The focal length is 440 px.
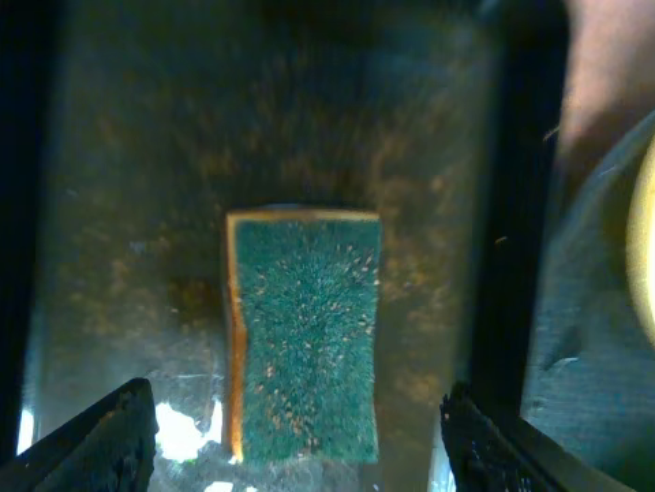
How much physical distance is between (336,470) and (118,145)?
0.157 m

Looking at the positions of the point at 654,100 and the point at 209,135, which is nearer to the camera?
the point at 209,135

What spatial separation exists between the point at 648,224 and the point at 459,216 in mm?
74

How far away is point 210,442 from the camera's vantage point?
17.4cm

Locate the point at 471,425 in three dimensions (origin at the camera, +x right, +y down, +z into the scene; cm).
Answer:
(2.7, 3.4, 8.4)

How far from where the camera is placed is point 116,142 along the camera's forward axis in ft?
0.533

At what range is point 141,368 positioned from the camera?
0.167 m

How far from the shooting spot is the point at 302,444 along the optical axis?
15.3 cm

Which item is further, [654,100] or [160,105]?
[654,100]

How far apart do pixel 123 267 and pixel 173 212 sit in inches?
1.11

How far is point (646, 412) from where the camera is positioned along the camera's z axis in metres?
0.216

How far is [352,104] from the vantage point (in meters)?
0.180

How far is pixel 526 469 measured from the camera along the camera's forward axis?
6.6 centimetres

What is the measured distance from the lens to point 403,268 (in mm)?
187

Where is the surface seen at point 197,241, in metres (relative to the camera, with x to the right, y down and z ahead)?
(-0.051, -0.002, 0.170)

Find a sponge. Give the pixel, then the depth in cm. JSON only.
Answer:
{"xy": [307, 335], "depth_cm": 15.1}

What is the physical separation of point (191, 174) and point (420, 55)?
10.5cm

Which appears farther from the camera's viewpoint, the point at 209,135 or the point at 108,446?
the point at 209,135
